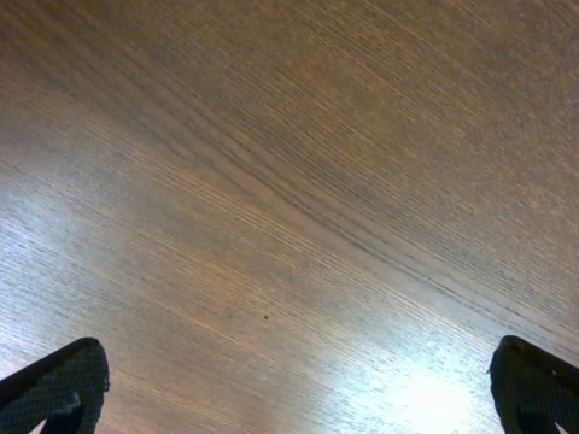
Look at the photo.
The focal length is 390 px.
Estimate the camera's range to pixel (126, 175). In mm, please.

240 millimetres

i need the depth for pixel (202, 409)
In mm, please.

302 millimetres

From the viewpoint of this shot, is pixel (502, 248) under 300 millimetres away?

yes

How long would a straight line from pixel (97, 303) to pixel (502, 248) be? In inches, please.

10.7 inches

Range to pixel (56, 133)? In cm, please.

23.4 centimetres

